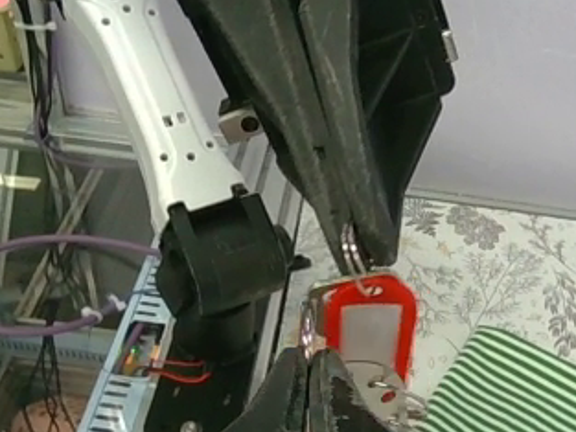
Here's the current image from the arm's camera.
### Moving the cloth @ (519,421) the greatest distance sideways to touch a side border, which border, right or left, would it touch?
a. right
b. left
b

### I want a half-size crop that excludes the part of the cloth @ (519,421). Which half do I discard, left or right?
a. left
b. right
b

